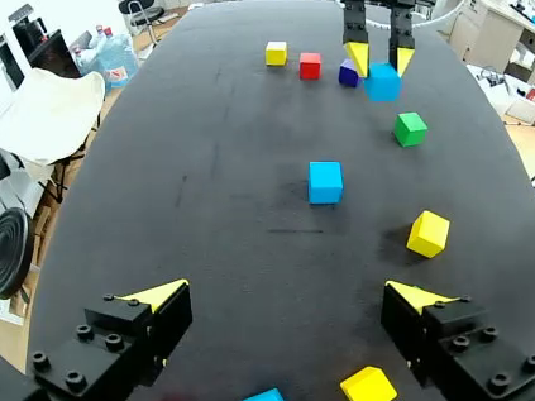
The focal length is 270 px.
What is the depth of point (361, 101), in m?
0.36
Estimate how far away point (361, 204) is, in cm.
27.0
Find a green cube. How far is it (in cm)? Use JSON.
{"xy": [409, 125], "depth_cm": 29.1}
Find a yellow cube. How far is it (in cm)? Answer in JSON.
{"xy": [367, 387], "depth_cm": 15.0}
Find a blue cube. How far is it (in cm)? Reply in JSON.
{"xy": [325, 176], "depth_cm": 25.3}
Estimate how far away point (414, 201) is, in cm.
27.0
